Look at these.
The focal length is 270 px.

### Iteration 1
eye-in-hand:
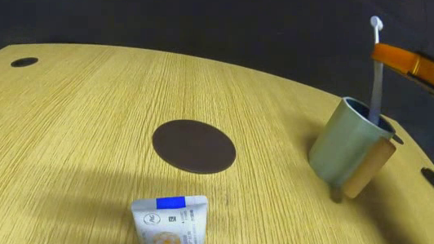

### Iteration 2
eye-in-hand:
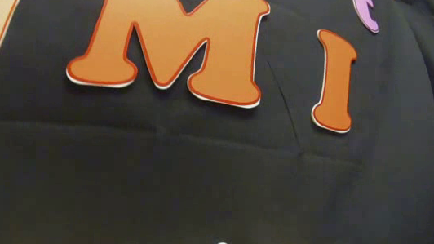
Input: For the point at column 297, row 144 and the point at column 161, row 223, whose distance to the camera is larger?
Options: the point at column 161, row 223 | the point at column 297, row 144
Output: the point at column 297, row 144
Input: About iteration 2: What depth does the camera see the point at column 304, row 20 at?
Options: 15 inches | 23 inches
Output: 23 inches
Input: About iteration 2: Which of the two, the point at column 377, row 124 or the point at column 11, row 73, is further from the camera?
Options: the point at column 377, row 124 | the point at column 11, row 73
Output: the point at column 377, row 124
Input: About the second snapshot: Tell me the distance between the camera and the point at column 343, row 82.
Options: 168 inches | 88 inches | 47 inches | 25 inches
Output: 25 inches
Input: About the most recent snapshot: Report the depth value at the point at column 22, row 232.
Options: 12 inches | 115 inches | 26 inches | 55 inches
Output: 12 inches
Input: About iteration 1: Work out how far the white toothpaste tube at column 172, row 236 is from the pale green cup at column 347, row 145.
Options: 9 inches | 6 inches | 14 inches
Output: 9 inches
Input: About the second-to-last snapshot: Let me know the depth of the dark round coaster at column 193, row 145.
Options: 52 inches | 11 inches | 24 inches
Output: 11 inches
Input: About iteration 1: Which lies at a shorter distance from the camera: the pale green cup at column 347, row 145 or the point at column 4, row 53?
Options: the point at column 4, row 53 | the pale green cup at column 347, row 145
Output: the pale green cup at column 347, row 145
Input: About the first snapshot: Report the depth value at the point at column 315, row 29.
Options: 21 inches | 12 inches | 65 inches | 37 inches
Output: 21 inches
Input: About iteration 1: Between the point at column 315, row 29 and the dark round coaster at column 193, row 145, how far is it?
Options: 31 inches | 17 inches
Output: 17 inches
